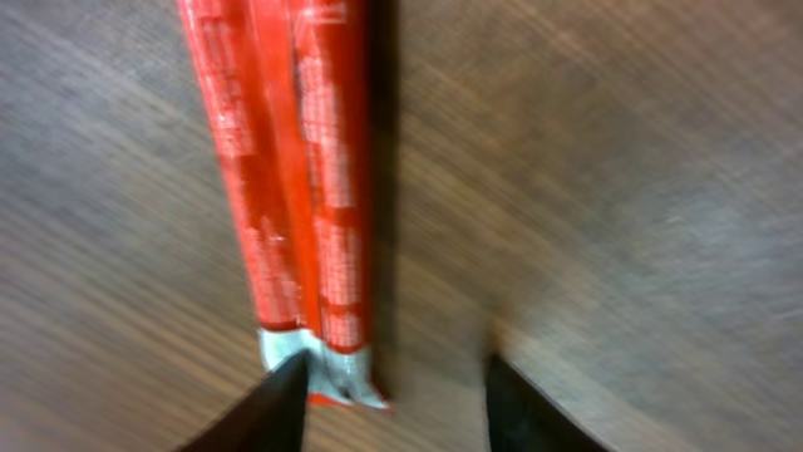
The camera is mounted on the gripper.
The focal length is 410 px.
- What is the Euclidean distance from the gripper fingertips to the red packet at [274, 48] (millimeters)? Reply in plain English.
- Straight-line range from the fingertips to the red packet at [274, 48]: 73 mm.
